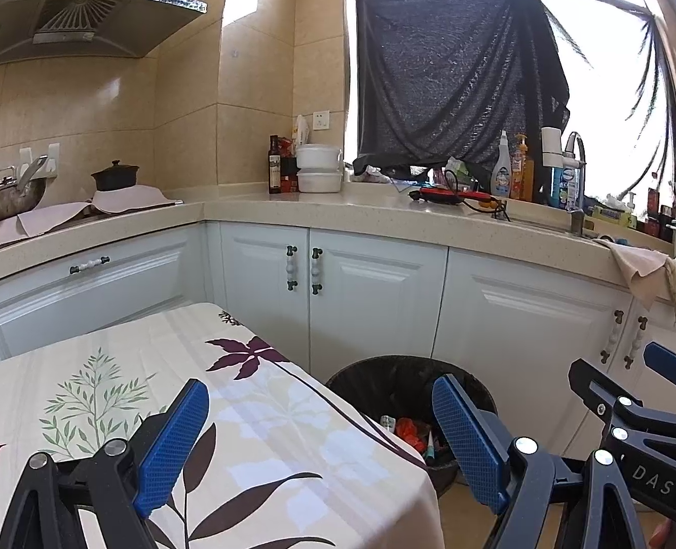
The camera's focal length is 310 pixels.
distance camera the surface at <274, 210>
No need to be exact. Approximately 768 millimetres.
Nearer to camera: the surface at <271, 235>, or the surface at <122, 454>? That's the surface at <122, 454>.
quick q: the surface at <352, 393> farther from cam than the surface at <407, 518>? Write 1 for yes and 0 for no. 1
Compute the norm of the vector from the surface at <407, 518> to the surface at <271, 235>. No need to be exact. Close to 727 millimetres.
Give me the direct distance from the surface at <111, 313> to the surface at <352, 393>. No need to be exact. I'd say 665 millimetres.
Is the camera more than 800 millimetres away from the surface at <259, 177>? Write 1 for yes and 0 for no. 1
